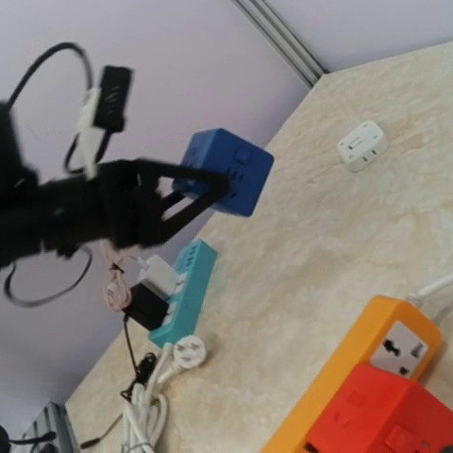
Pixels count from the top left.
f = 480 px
With fingers that open to 8.4 cm, is the small white plug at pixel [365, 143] narrow enough for the gripper to close around it? (yes/no)
Yes

Consider the small white plug. Is the teal power strip to its right or its left in the image?
left

Ignoring left and right, is the teal power strip up or down from the small white plug in the picture?
down

